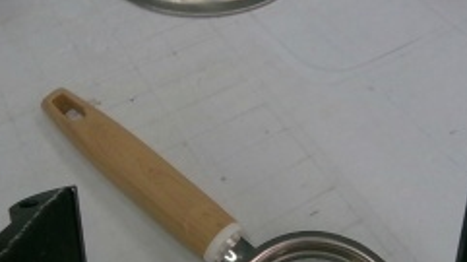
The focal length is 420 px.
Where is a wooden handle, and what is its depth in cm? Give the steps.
Position in the image: (140, 171)
Edge pixels: (120, 188), (152, 152)
Size in pixels = sqrt((152 - 120)**2 + (188 - 152)**2) = 48 px
True size ~ 2.1 cm
Depth = focal length * true size / size in pixels = 420 * 2.1 / 48 = 18.4 cm
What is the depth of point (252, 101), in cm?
22.1
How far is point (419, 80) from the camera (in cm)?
22.9
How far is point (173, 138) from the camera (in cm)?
21.0
